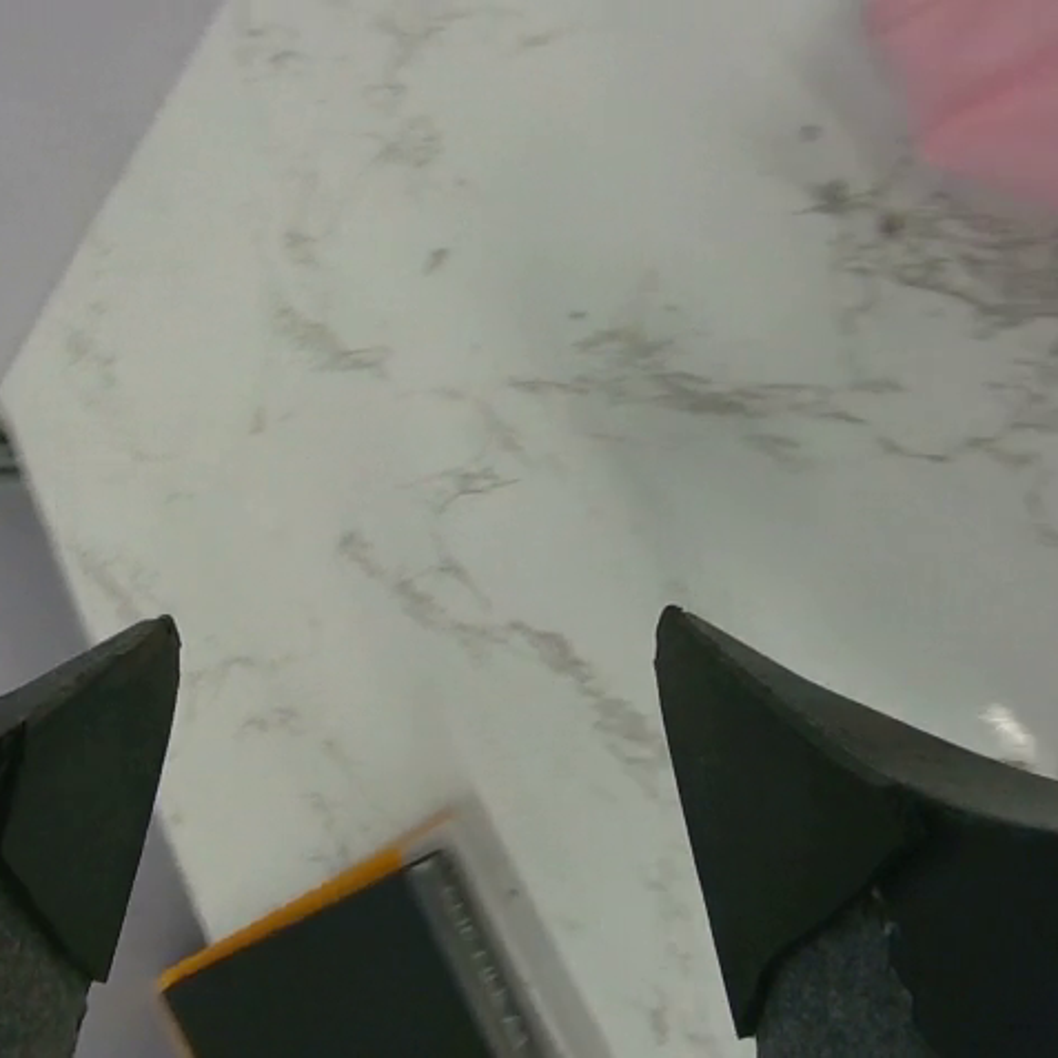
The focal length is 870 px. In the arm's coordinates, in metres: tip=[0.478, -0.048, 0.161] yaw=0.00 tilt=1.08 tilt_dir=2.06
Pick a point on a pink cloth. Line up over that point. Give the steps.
Pink cloth: at (1010, 76)
Going straight down, the gripper lands at: (730, 593)
Offset right in the image ~ 0.071 m
Offset up in the image ~ 0.124 m
Image right, in the arm's axes = (cos(yaw), sin(yaw)) = (cos(0.00), sin(0.00)) = (1.000, 0.000)
Image up, in the arm's axes = (-sin(yaw), cos(yaw)) = (0.000, 1.000)
Move = offset right * image right + offset up * image up = 0.071 * (1.000, 0.000) + 0.124 * (0.000, 1.000) = (0.071, 0.124) m
New position = tip + move = (0.478, -0.048) + (0.071, 0.124) = (0.549, 0.076) m
Length of the move = sqrt(0.071**2 + 0.124**2) = 0.143 m
Lined up before the move (within 0.02 m)? 0.143 >= 0.02, so no
